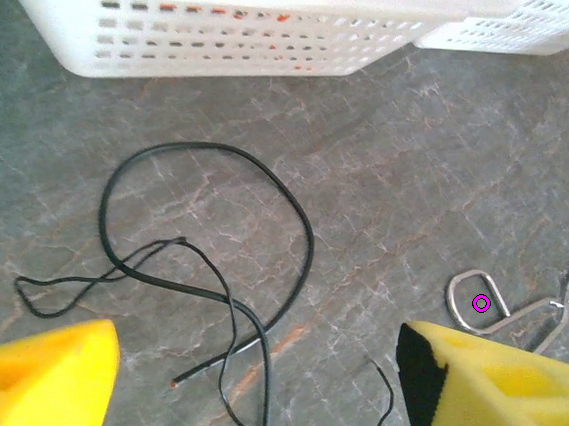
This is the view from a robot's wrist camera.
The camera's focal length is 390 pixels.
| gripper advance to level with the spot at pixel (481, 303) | 13.0 cm. |
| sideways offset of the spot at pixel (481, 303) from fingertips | 14.9 cm right. |
